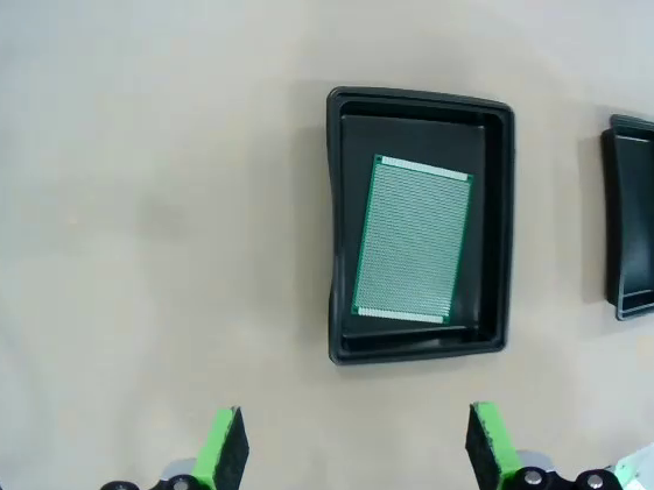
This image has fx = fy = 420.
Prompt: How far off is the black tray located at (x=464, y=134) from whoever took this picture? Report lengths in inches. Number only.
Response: 12.1

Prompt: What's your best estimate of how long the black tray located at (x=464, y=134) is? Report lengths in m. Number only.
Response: 0.189

